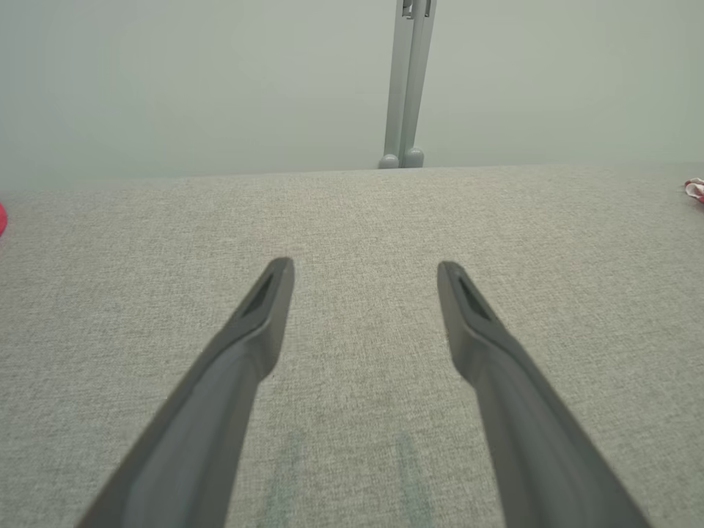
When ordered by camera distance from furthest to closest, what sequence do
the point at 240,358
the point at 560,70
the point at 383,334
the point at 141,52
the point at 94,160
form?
the point at 560,70 > the point at 94,160 > the point at 141,52 > the point at 383,334 > the point at 240,358

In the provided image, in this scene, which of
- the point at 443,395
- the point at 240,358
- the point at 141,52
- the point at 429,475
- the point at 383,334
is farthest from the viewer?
the point at 141,52

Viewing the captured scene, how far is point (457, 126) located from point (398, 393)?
0.63 meters

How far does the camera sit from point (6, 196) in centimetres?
30.5

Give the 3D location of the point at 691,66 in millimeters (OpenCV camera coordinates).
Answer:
(699, -406, 687)

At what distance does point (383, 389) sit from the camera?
170 millimetres

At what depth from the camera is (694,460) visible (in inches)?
5.96

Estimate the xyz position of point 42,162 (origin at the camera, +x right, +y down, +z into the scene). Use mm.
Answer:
(-495, -163, 558)

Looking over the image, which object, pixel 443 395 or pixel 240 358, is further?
pixel 443 395

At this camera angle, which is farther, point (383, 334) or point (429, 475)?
point (383, 334)

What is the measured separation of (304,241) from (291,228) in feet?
0.07

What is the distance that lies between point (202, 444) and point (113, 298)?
0.601ft

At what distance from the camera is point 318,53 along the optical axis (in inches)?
21.13

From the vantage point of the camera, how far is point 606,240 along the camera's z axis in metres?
0.27

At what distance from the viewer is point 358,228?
0.27 metres

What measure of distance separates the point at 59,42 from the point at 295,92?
1.069 feet

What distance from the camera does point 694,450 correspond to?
15.4cm

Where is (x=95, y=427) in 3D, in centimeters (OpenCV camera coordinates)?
(-10.9, 7.0, 15.2)

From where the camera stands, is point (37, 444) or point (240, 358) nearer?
point (240, 358)

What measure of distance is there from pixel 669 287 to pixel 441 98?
514 millimetres

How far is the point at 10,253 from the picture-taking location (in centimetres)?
23.6

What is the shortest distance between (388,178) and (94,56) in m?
0.47

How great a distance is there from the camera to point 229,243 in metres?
0.25
